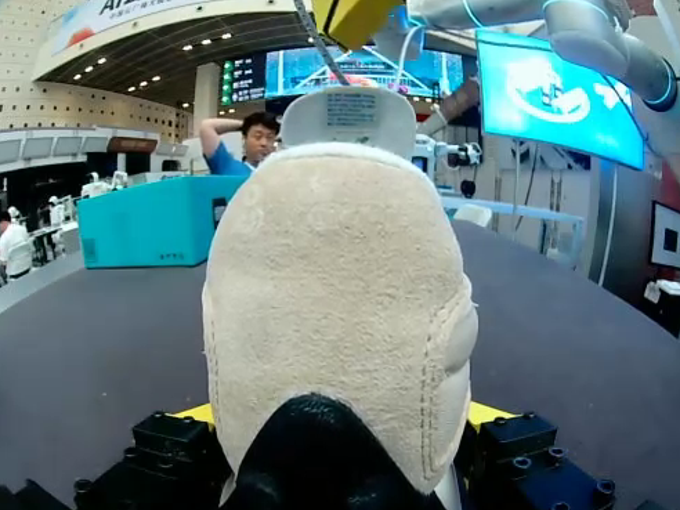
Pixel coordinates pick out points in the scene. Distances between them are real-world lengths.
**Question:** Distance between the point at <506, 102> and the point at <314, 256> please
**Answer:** 165.2 centimetres

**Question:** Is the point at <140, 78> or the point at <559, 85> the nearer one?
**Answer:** The point at <559, 85>

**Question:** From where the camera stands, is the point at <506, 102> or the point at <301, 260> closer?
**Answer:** The point at <301, 260>

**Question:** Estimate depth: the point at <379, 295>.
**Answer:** 6.1 centimetres

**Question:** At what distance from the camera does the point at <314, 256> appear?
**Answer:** 6.3 centimetres

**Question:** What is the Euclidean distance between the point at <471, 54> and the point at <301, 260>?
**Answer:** 607.3 centimetres

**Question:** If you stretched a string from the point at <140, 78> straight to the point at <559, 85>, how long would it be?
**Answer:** 773.2 centimetres

